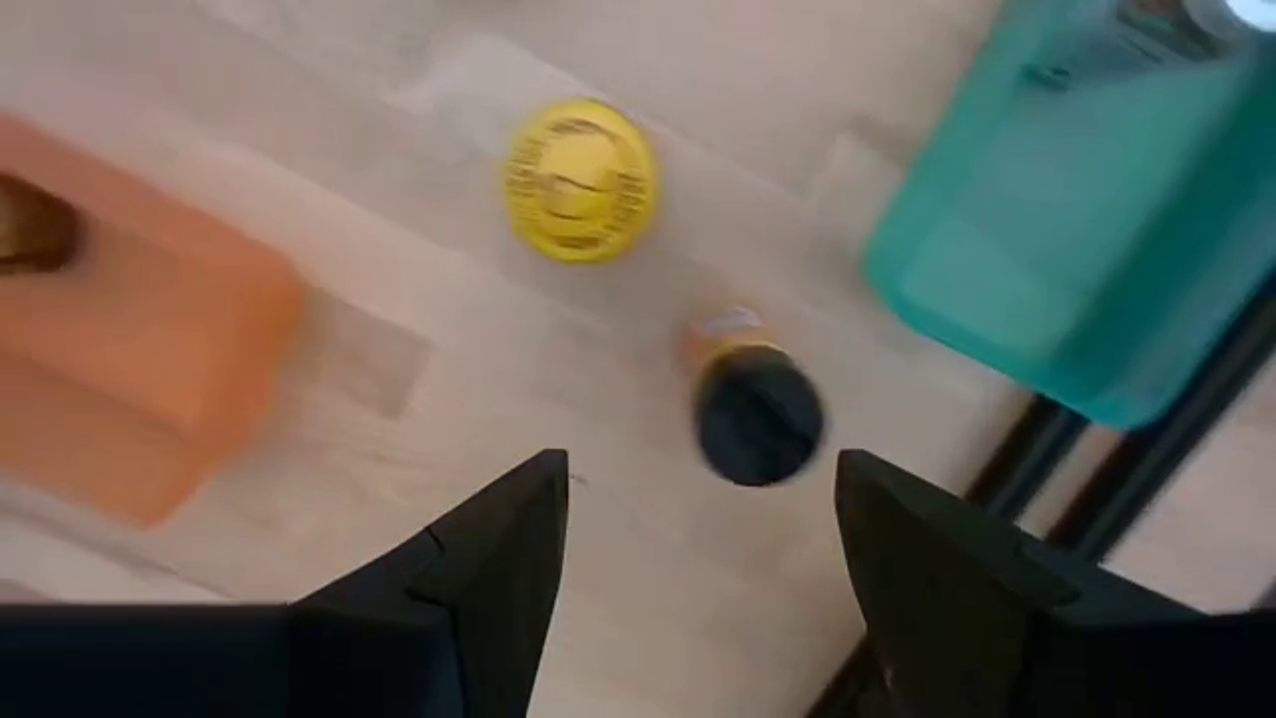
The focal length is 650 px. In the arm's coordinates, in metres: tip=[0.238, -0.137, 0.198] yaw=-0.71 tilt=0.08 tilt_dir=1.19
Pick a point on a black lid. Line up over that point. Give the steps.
Black lid: pixel (760, 415)
Going straight down, the gripper lands at: (678, 280)
Offset right in the picture ≈ 0.024 m
Offset up in the picture ≈ -0.027 m
Picture right, in the arm's axes = (cos(yaw), sin(yaw)) = (cos(-0.71), sin(-0.71)) = (0.758, -0.652)
Picture up, in the arm's axes = (-sin(yaw), cos(yaw)) = (0.652, 0.758)
Move = offset right × picture right + offset up × picture up = 0.024 × (0.758, -0.652) + (-0.027) × (0.652, 0.758) = (0.001, -0.036) m
Target = tip + move = (0.238, -0.137) + (0.001, -0.036) = (0.239, -0.173) m
Distance to move = √(0.001² + (-0.036)²) = 0.036 m
Already lined up (within 0.02 m)? 0.036 ≥ 0.02, so no
